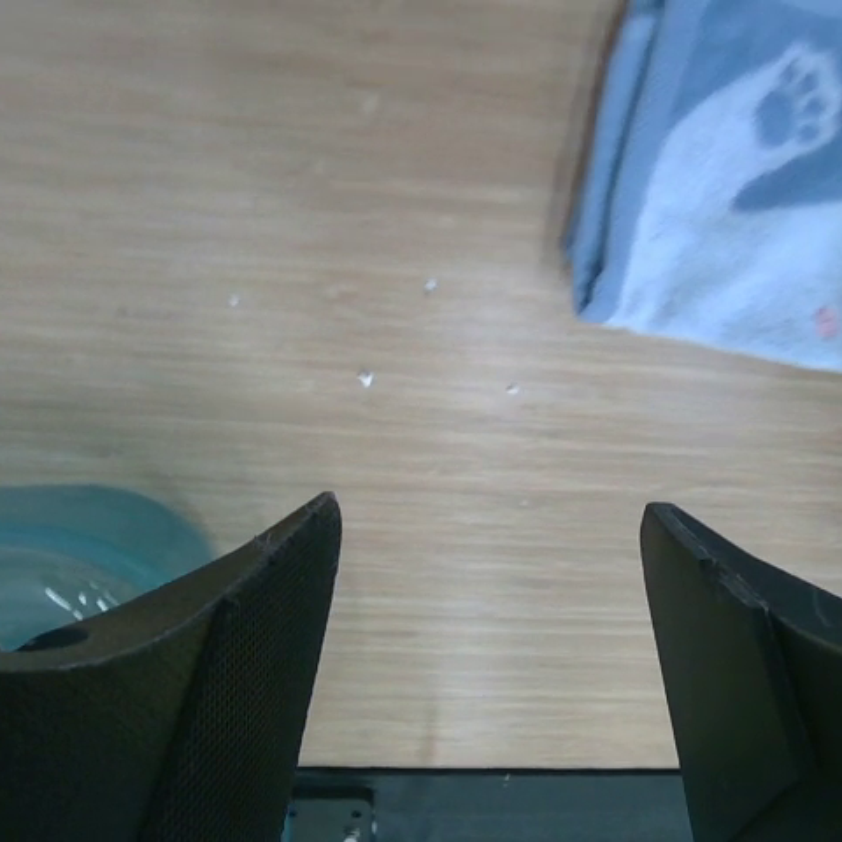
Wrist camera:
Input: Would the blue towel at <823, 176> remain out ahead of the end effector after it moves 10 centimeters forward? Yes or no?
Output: yes
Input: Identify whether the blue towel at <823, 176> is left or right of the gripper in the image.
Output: right
